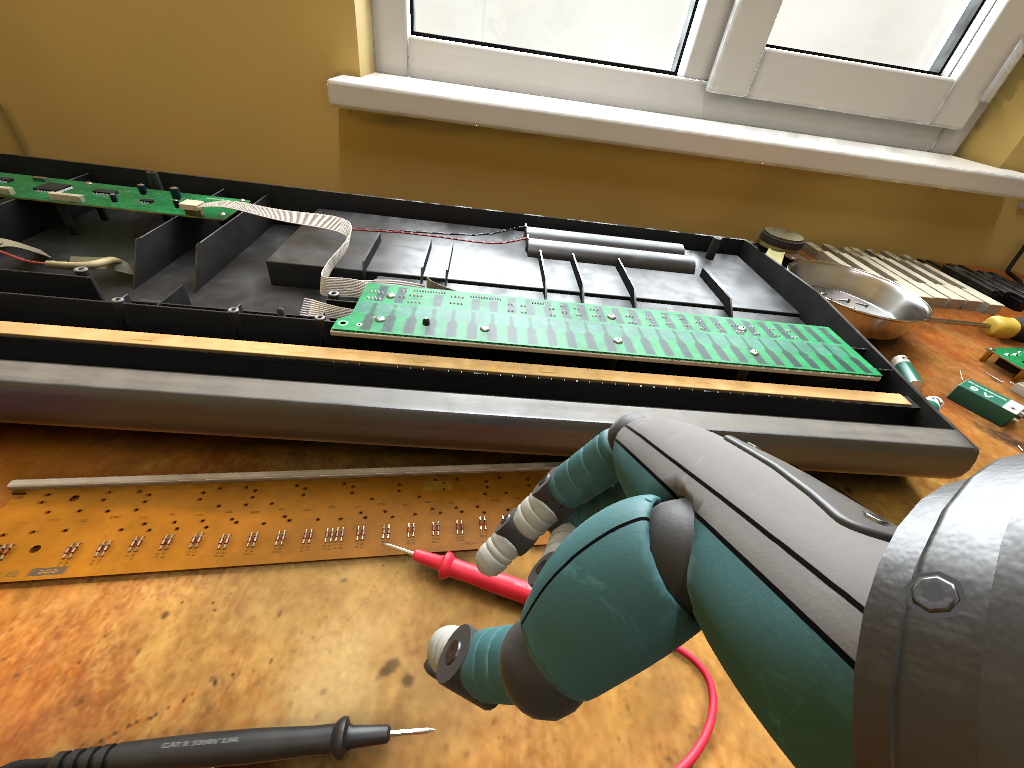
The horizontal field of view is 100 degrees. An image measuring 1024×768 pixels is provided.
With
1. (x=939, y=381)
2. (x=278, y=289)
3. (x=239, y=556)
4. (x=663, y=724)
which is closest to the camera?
(x=663, y=724)

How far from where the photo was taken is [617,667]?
73 mm

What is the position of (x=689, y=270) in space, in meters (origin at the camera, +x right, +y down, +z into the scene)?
(0.199, -0.127, 0.484)

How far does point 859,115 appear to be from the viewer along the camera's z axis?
0.703 meters

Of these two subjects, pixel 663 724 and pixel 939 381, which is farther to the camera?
pixel 939 381

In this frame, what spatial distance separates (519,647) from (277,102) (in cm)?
74.3

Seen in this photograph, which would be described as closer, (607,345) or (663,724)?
(663,724)

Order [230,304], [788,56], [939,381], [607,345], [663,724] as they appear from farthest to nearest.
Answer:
[788,56] → [939,381] → [230,304] → [607,345] → [663,724]

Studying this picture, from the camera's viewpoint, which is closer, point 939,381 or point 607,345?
point 607,345

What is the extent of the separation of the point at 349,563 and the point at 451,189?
0.598m

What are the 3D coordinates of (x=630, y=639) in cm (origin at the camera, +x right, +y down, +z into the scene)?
(1.9, 4.2, 7.1)

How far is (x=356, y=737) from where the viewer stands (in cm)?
16.1

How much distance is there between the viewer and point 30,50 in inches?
21.50

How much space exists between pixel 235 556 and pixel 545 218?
45.2cm

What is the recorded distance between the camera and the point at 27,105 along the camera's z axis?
58.2cm

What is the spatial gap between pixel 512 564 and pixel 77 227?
55.8cm

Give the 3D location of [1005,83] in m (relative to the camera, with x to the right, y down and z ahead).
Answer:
(0.781, -0.475, 0.682)

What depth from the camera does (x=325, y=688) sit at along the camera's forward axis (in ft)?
0.590

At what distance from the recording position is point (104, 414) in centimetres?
23.2

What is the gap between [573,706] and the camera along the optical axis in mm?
81

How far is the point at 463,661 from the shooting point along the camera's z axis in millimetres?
101

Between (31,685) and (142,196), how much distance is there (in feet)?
1.461

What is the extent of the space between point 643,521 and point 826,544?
27 millimetres
